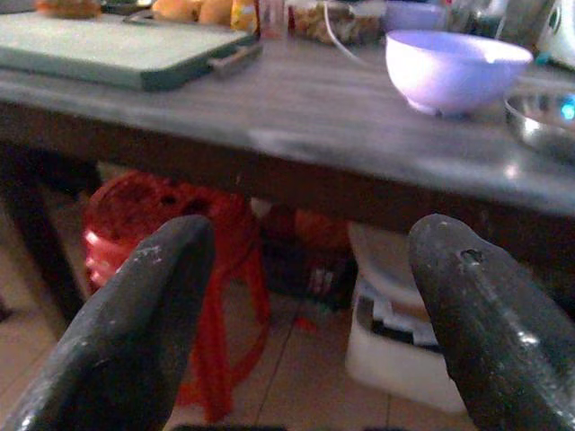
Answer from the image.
Operator: Does the point at (521, 154) lie farther from the camera than the point at (142, 395)?
Robot: Yep.
Operator: When you look at this picture and think about how far things are from the camera, which would you say is nearer, the point at (334, 356) or the point at (259, 83)?
Robot: point at (259, 83)
Operator: How far does the point at (448, 84) lie from the point of view of this shot? (in metres) Just the number.
Robot: 0.330
Operator: How far is the point at (142, 395) to the point at (6, 124)? (in metres) Just the number.
Robot: 0.445
